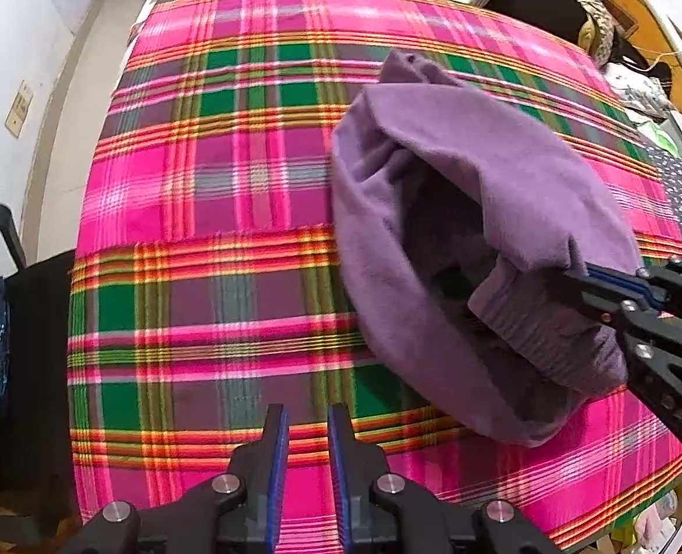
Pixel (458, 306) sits 255 mm from the camera.
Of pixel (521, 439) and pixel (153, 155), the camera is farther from pixel (153, 155).
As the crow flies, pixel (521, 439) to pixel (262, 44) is 445 mm.
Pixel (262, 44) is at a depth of 336 mm.
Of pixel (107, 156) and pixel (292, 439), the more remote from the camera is pixel (107, 156).
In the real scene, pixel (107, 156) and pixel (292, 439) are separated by 299 mm, point to point.
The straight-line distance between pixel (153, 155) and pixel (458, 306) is 287 mm.
